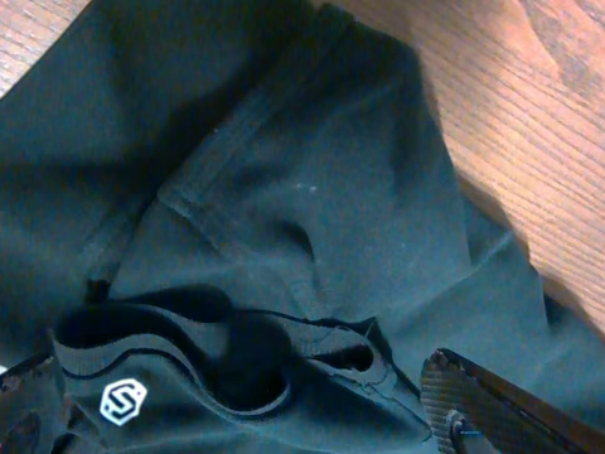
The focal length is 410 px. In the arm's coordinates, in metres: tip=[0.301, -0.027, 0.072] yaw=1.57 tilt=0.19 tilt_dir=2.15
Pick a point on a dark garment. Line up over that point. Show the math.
Dark garment: at (197, 207)
Where the gripper would land: (214, 255)
Gap right in the image ≈ -0.006 m
Gap up in the image ≈ 0.018 m
Image right, in the arm's axes = (cos(yaw), sin(yaw)) = (cos(1.57), sin(1.57)) = (0.001, 1.000)
Image up, in the arm's axes = (-sin(yaw), cos(yaw)) = (-1.000, 0.001)
Move = gap right × image right + gap up × image up = -0.006 × (0.001, 1.000) + 0.018 × (-1.000, 0.001) = (-0.018, -0.006) m
Target = tip + move = (0.301, -0.027) + (-0.018, -0.006) = (0.283, -0.033) m
Distance to move = √((-0.018)² + (-0.006)²) = 0.019 m
Lined up before the move (within 0.02 m)? 0.019 < 0.02, so yes
